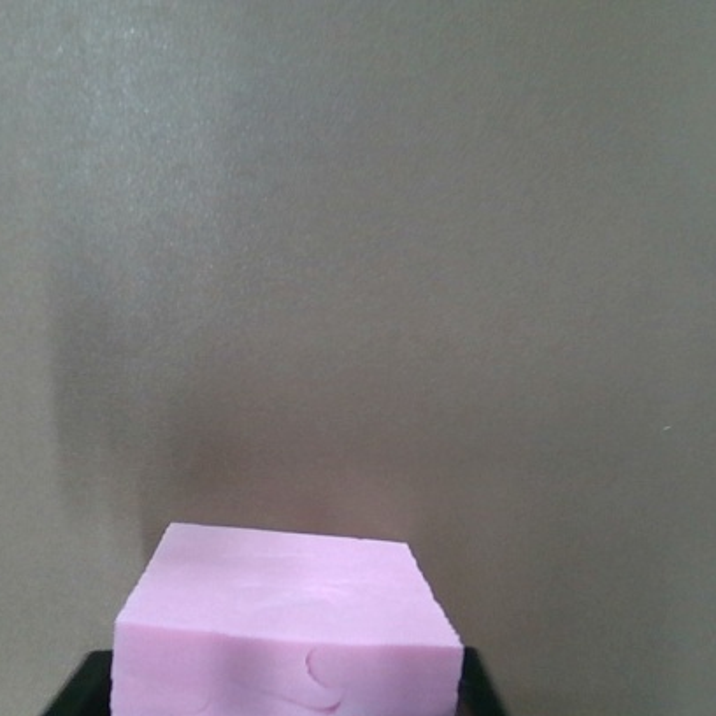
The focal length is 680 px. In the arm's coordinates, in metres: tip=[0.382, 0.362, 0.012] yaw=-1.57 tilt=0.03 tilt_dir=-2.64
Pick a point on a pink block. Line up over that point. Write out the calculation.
Pink block: at (283, 697)
Going straight down, the gripper lands at: (284, 671)
Error right in the image ≈ 0.002 m
Error up in the image ≈ 0.021 m (as if seen from straight overhead; perspective puts the point's pixel below the landing spot)
Image right, in the arm's axes = (cos(yaw), sin(yaw)) = (cos(-1.57), sin(-1.57)) = (0.001, -1.000)
Image up, in the arm's axes = (-sin(yaw), cos(yaw)) = (1.000, 0.001)
Move = error right × image right + error up × image up = 0.002 × (0.001, -1.000) + 0.021 × (1.000, 0.001) = (0.021, -0.002) m
Goal = tip + move = (0.382, 0.362) + (0.021, -0.002) = (0.403, 0.360) m
Distance to move = √(0.021² + (-0.002)²) = 0.021 m
Lined up to begin with (within 0.02 m)? 0.021 ≥ 0.02, so no
